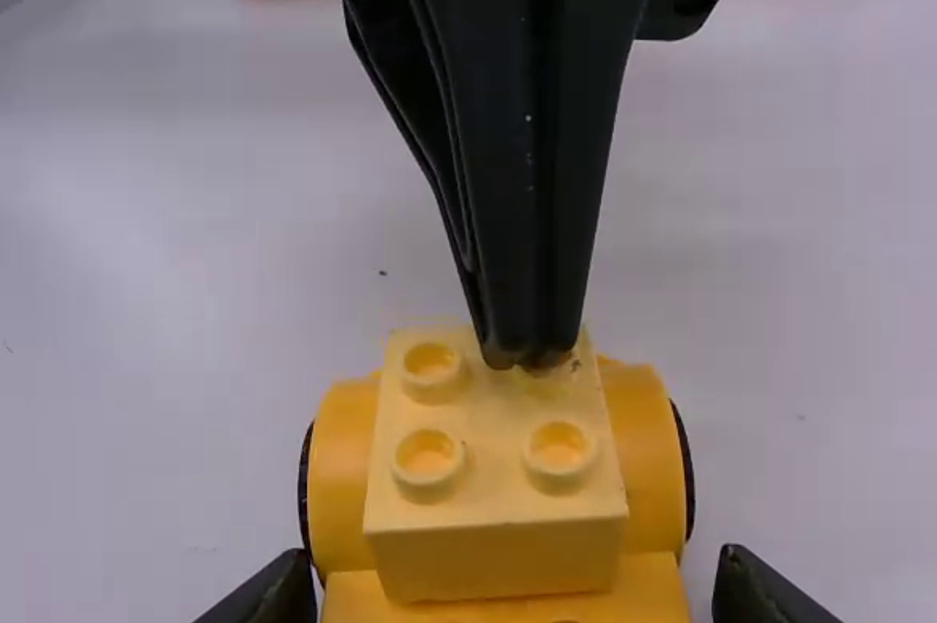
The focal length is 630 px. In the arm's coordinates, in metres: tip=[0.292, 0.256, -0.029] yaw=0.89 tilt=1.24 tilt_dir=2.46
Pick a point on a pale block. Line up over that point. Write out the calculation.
Pale block: at (498, 505)
Spot straight below the gripper: (518, 583)
Offset right in the picture ≈ -0.002 m
Offset up in the picture ≈ -0.003 m
Picture right, in the arm's axes = (cos(yaw), sin(yaw)) = (cos(0.89), sin(0.89)) = (0.629, 0.777)
Picture up, in the arm's axes = (-sin(yaw), cos(yaw)) = (-0.777, 0.629)
Move = offset right · picture right + offset up · picture up = -0.002 · (0.629, 0.777) + (-0.003) · (-0.777, 0.629) = (0.001, -0.003) m
Goal = tip + move = (0.292, 0.256) + (0.001, -0.003) = (0.293, 0.253) m
Distance to move = √(0.001² + (-0.003)²) = 0.003 m
Already lined up (within 0.02 m)? 0.003 < 0.02, so yes
